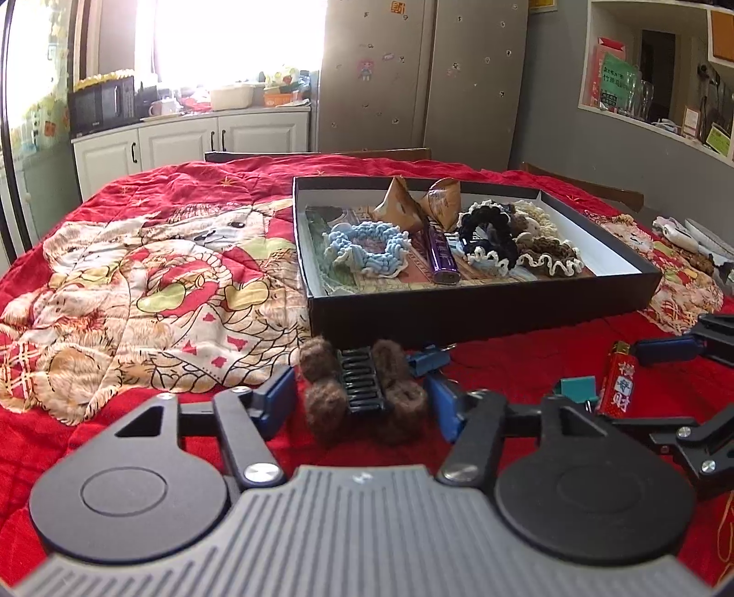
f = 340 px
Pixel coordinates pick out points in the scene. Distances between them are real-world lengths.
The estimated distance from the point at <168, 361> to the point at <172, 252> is 14 cm.
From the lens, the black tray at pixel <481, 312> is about 19 cm away.
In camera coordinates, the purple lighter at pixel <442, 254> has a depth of 26 cm.
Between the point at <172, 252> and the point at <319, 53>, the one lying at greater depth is the point at <319, 53>.
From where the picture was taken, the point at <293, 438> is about 14 cm away.
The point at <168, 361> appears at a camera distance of 17 cm.
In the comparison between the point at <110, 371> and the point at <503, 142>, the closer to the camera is the point at <110, 371>.
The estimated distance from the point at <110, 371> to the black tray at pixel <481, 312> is 22 cm.
